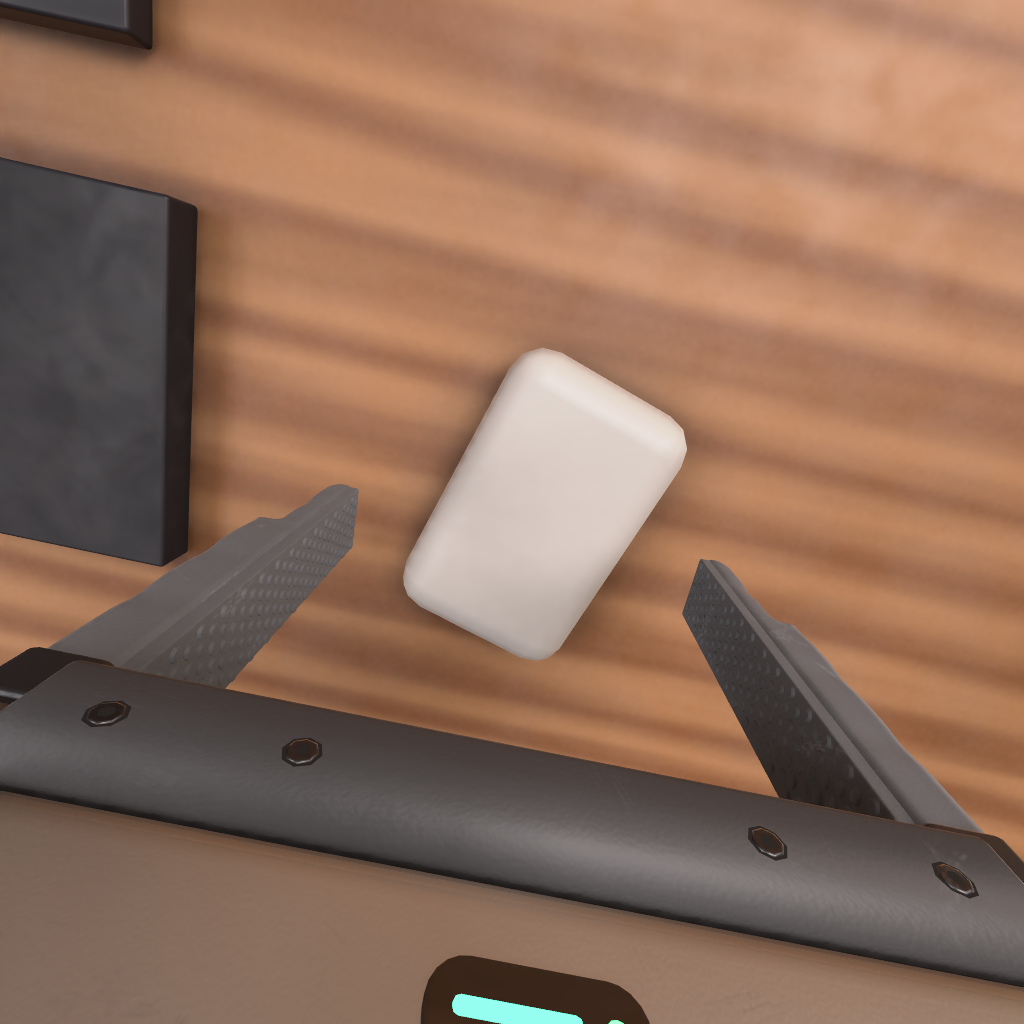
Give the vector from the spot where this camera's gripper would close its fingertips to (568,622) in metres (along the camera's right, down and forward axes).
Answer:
(0.023, 0.038, 0.057)

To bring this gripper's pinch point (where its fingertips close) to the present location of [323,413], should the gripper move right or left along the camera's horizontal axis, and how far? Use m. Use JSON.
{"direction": "left", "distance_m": 0.097}

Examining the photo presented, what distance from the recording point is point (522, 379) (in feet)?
0.761

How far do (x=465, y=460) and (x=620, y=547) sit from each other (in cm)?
8.2

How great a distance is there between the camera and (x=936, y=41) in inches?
8.49

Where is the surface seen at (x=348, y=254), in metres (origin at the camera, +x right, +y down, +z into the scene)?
(-0.074, -0.116, 0.248)

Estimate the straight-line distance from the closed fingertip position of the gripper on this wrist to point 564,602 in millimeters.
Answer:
61

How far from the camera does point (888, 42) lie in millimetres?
216

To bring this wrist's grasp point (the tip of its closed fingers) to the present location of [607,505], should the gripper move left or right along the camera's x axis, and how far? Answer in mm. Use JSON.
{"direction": "right", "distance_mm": 38}

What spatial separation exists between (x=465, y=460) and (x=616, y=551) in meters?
0.081

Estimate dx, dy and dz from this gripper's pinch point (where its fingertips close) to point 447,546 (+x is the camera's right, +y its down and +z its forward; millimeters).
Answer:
(-34, 1, 46)

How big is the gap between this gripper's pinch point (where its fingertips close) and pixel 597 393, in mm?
77

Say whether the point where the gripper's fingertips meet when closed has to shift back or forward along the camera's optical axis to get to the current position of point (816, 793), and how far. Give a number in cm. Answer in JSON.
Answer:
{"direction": "back", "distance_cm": 9.4}

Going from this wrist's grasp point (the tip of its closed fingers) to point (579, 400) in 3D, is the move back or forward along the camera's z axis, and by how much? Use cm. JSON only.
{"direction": "forward", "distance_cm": 2.3}

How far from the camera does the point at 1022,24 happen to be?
0.213 m

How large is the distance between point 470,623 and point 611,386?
0.422 feet

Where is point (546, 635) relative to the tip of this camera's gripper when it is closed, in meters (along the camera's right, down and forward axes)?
(0.012, 0.044, 0.057)

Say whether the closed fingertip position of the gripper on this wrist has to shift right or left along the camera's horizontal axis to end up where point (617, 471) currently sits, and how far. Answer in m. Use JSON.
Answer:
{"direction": "right", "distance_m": 0.041}

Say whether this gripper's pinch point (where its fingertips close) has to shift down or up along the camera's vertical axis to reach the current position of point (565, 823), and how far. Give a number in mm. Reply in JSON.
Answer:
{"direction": "down", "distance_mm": 22}

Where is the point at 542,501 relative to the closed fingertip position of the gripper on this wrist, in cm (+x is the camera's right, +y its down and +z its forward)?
(0.9, -2.0, 3.6)
